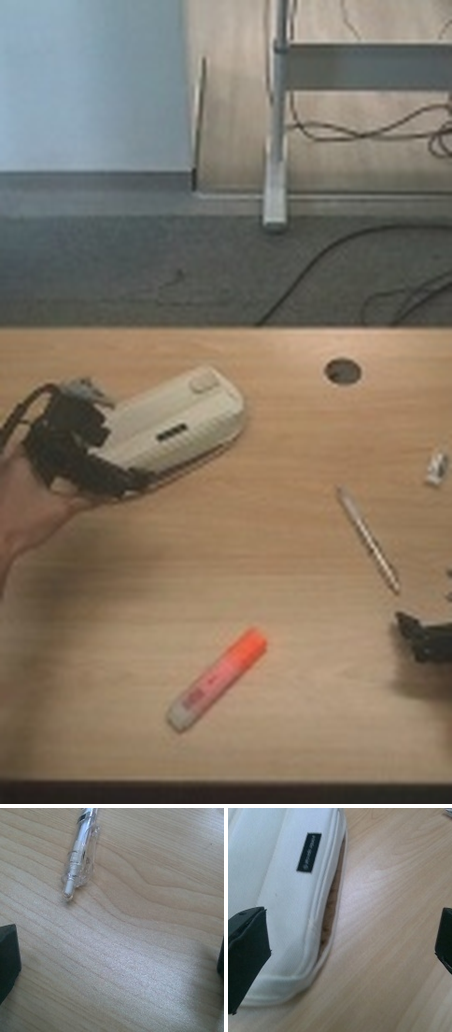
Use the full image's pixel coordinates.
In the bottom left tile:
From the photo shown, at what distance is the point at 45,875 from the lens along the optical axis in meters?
0.120

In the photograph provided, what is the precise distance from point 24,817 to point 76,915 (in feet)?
0.293

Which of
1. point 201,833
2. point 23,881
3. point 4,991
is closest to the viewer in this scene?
point 4,991

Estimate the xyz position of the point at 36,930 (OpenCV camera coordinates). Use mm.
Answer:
(-39, 6, 104)

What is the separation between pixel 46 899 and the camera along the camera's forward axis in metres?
0.112

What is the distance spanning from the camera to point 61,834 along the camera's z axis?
135mm

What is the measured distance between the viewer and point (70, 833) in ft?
0.445

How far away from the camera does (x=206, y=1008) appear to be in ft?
0.305

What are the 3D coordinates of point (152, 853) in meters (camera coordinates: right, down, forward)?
(0.026, -0.043, 0.131)

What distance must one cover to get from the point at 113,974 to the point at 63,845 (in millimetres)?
88

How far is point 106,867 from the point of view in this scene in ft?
0.408

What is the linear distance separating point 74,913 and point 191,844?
90 mm

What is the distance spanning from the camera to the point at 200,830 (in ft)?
0.466

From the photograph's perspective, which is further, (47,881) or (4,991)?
(47,881)

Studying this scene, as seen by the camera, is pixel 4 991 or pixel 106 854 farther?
pixel 106 854

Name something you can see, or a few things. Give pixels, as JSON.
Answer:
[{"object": "clear pen", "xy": [83, 854]}]

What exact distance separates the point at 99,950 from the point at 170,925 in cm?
4.0

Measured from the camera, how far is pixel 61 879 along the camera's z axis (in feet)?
0.390
